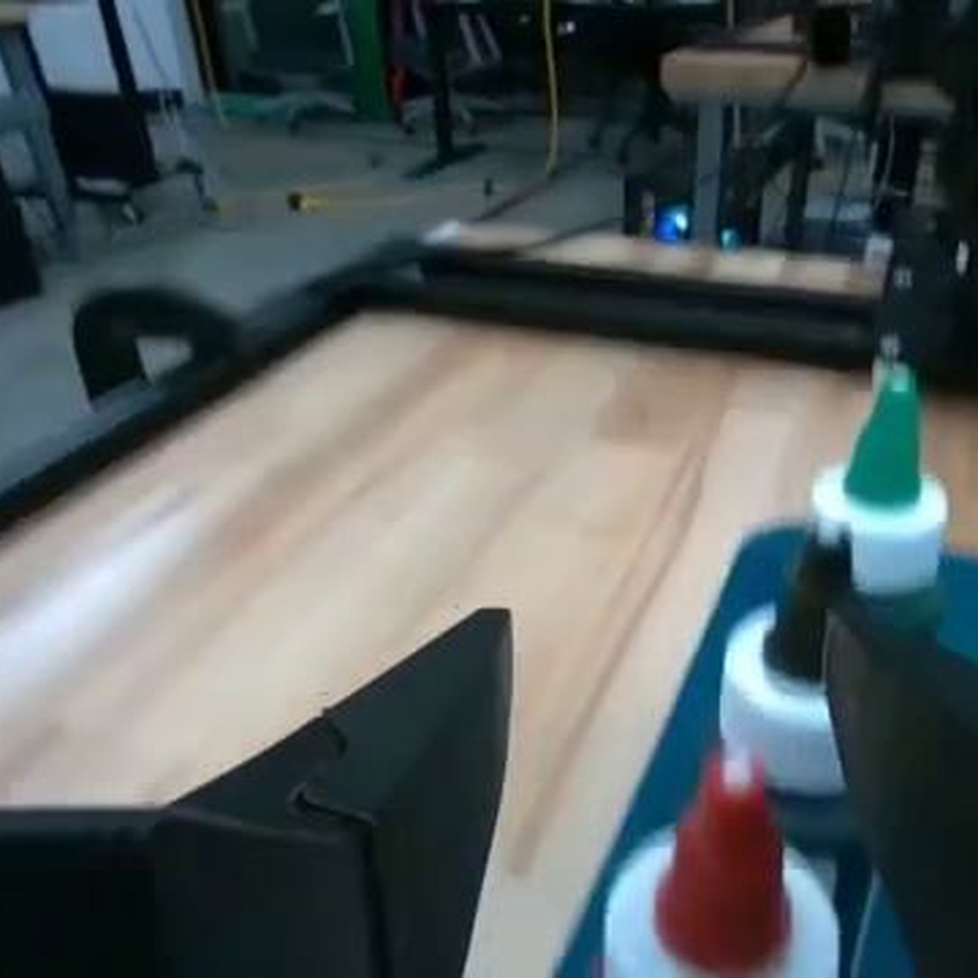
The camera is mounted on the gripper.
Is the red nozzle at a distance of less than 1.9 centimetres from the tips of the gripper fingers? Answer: no
